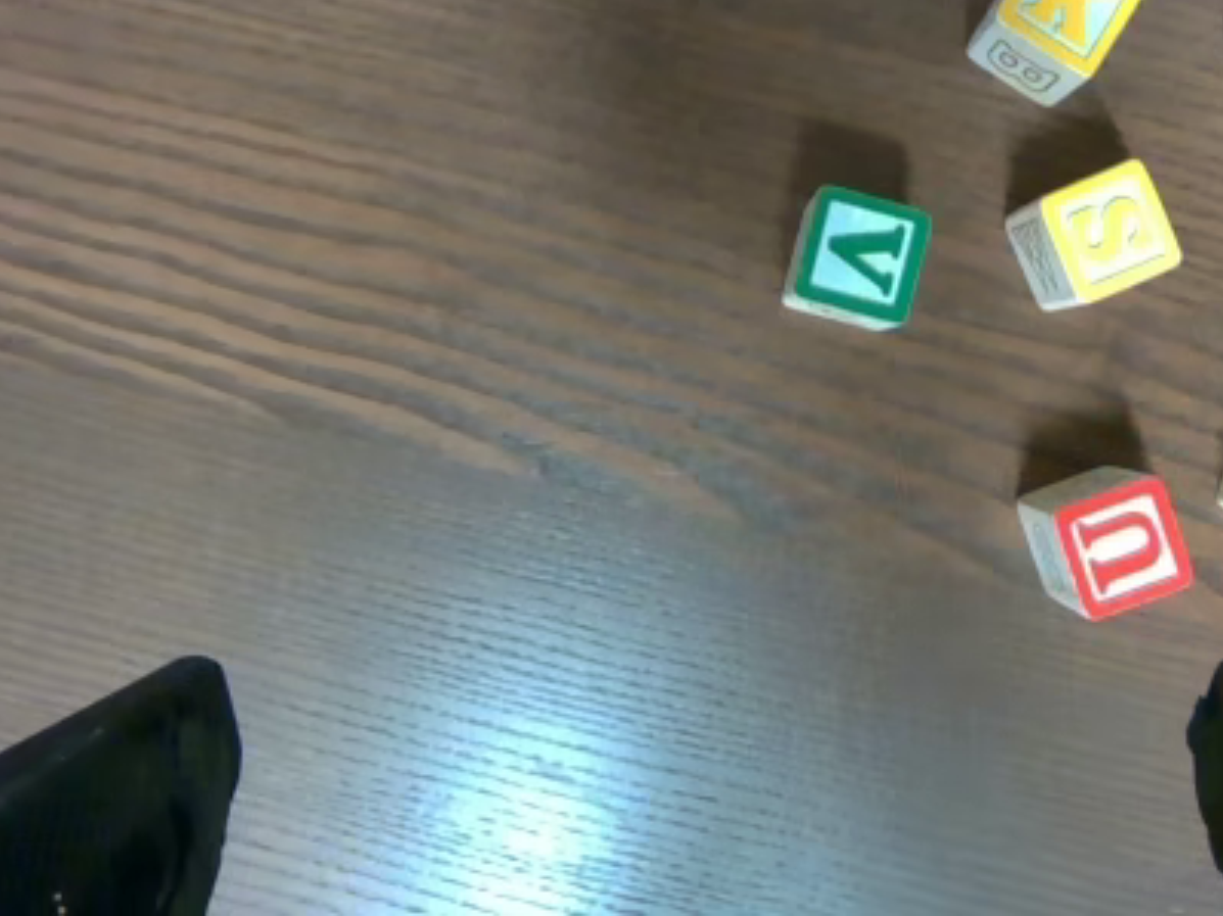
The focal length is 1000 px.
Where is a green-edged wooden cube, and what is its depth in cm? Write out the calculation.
Location: (865, 237)
Edges: (842, 319), (874, 197)
Size in the image = √((874 − 842)² + (319 − 197)²) = 126 px
True size ≈ 3.2 cm
Distance from the camera = focal length × true size / size in the image = 1000 × 3.2 / 126 = 25.4 cm
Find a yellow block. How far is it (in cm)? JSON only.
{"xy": [1071, 1], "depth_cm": 26.0}
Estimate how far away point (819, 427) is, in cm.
28.6
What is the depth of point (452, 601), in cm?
28.3
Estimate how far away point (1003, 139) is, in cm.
28.9
